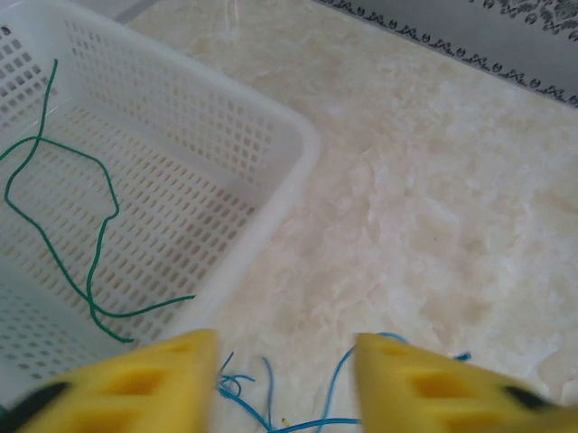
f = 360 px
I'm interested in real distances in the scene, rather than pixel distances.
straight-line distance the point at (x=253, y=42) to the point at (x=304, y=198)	260 mm
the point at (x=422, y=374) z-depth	71 mm
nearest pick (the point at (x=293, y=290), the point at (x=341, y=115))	the point at (x=293, y=290)
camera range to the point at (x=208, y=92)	312 mm
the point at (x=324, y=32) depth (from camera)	511 mm
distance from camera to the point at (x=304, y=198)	376 mm
